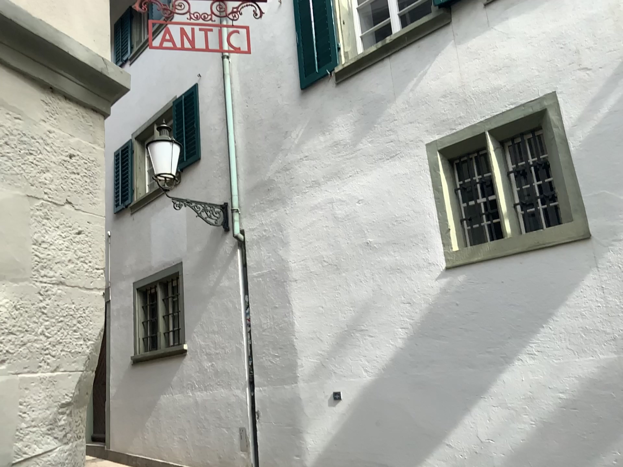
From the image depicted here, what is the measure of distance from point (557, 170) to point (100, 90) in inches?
148

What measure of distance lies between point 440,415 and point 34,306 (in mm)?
4043

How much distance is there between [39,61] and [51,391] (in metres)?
1.16

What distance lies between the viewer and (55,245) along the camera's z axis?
71.5 inches

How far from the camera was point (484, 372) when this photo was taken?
4.58m

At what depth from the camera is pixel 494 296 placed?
463cm

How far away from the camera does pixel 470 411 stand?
4.63 m

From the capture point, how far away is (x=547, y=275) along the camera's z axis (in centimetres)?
433

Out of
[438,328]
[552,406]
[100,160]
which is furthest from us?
[438,328]

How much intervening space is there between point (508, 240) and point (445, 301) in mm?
824

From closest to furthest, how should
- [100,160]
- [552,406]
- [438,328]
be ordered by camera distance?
1. [100,160]
2. [552,406]
3. [438,328]

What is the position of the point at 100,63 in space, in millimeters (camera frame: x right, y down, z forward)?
(-822, -679, 2068)

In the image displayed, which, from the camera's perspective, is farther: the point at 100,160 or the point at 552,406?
the point at 552,406

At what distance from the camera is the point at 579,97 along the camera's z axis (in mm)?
4340

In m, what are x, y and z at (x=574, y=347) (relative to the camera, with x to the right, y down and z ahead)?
(2.12, 0.90, 4.11)

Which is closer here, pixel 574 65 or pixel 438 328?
pixel 574 65

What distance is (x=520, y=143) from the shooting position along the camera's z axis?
4.66 meters

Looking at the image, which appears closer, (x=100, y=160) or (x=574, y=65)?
(x=100, y=160)

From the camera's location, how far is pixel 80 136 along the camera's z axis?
6.64 ft

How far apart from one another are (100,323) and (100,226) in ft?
1.22

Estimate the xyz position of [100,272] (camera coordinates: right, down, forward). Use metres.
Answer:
(-0.77, 0.15, 1.95)

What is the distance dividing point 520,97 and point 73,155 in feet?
13.2

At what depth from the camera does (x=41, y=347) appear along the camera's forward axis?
5.56ft
